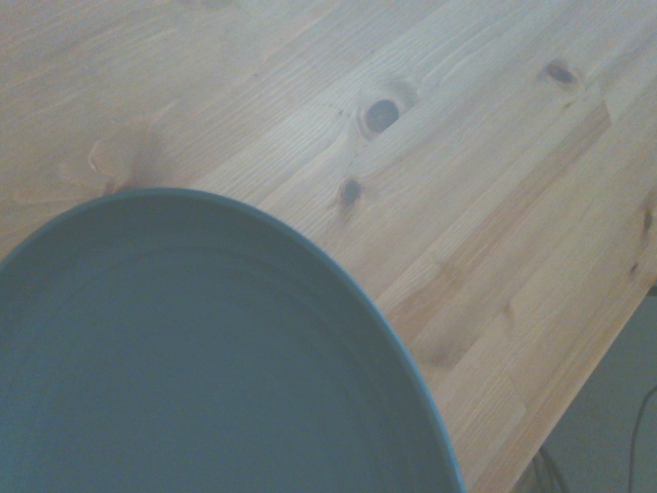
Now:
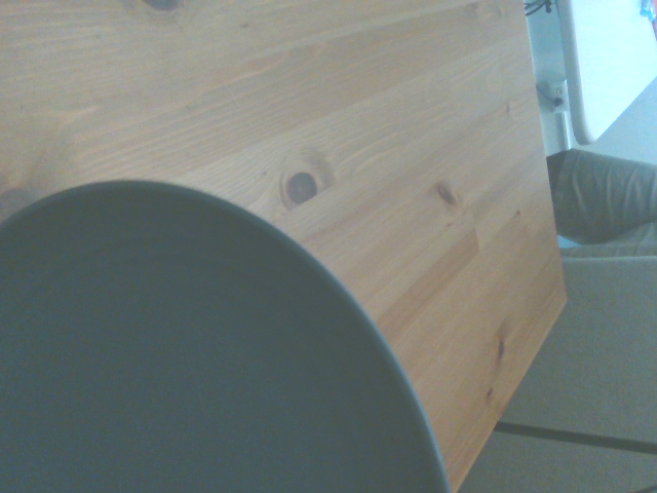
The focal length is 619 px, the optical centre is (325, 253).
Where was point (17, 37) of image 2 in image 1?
[100, 64]
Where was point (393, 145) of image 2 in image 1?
[486, 40]
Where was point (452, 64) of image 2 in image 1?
out of view
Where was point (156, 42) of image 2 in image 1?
[216, 26]
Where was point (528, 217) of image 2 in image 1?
out of view
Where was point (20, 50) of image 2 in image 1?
[104, 74]
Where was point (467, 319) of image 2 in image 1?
[599, 199]
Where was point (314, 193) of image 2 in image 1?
[396, 117]
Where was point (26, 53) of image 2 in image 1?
[109, 75]
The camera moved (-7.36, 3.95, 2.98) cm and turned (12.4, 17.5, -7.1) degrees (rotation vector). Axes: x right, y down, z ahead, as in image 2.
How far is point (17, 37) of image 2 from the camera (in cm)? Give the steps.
In image 1: (100, 64)
Lens distortion: small
Corrected for the turn = (100, 64) rotated by (-12.4, -17.5, 7.1) degrees = (-108, 143)
Shift in x = -108 − 17 = -125 px
Pixels from centre = -108 − 325 = -433 px
Depth = (focal length × move right − pixels from centre × move ahead) ÷ shift = (619 × (-7.36) − (-433) × 2.98) ÷ (-125) = (-4555.84 − (-1290.34)) ÷ (-125) = -3265.5 ÷ (-125) = 26.1 cm
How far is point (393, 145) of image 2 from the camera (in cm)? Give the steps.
In image 1: (486, 40)
Lens distortion: small
Corrected for the turn = (486, 40) rotated by (-12.4, -17.5, 7.1) degrees = (305, 195)
Shift in x = 305 − 393 = -88 px
Pixels from centre = 305 − 325 = -20 px
Depth = (focal length × move right − pixels from centre × move ahead) ÷ shift = (619 × (-7.36) − (-20) × 2.98) ÷ (-88) = (-4555.84 − (-59.6)) ÷ (-88) = -4496.24 ÷ (-88) = 51.1 cm
